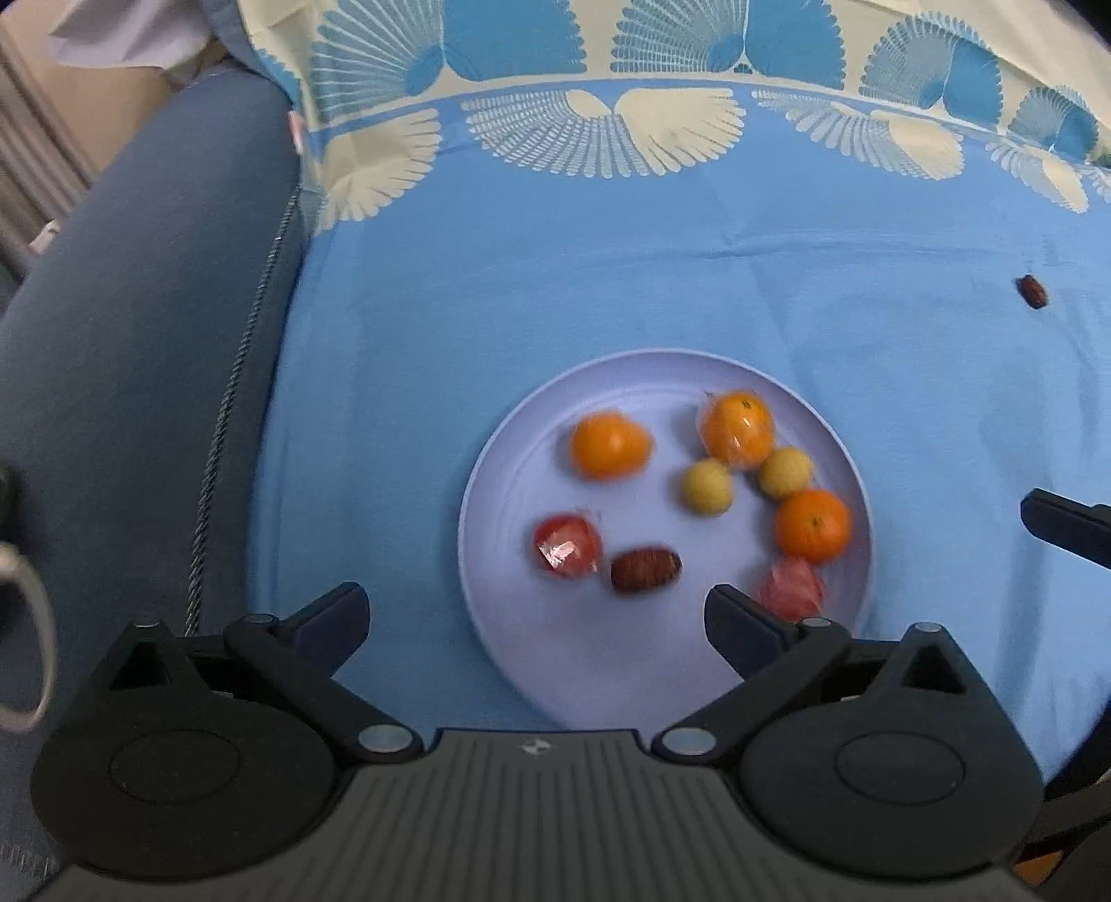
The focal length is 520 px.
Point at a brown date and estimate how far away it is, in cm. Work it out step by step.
Location: (645, 569)
Endpoints: (610, 574), (681, 564)
Size in the image = √((681 - 610)² + (574 - 564)²) = 72 px
Physical size ≈ 3.2 cm
Depth = focal length · physical size / size in the image = 520 · 3.2 / 72 = 23.1 cm
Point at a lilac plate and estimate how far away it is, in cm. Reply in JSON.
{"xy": [625, 677], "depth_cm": 21.6}
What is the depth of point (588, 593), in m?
0.234
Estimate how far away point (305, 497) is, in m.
0.274
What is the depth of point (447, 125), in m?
0.420
